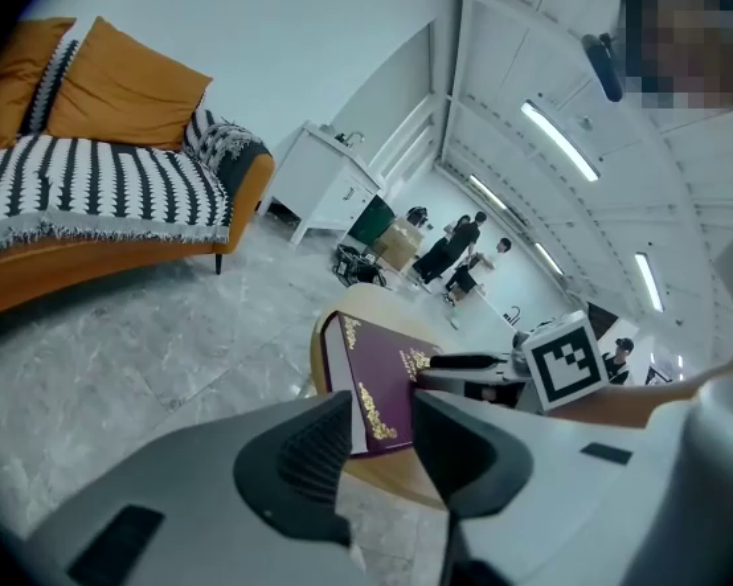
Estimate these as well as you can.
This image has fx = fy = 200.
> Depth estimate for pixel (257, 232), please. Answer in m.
1.28
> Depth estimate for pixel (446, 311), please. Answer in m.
3.07
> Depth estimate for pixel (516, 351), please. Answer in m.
0.19
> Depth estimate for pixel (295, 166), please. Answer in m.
1.32
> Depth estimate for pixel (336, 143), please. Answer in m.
1.19
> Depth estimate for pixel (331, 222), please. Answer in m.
1.78
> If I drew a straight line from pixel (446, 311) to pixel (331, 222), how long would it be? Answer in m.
2.28
